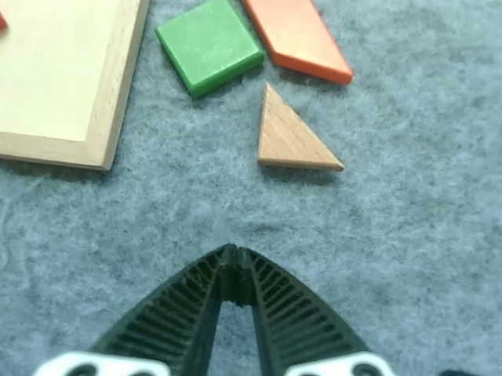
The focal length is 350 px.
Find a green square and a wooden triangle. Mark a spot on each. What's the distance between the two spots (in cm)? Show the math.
Green square: pixel (209, 46), depth: about 15.3 cm
Wooden triangle: pixel (290, 144), depth: about 14.3 cm
Gap across the image: about 5.5 cm
Depth gap = 15.3 - 14.3 = 1.0 cm
Distance = sqrt(gap across the image^2 + depth gap^2) = sqrt(5.5^2 + 1.0^2) = 5.6 cm
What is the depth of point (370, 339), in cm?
13.7
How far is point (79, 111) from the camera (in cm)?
15.4
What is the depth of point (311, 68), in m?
0.153
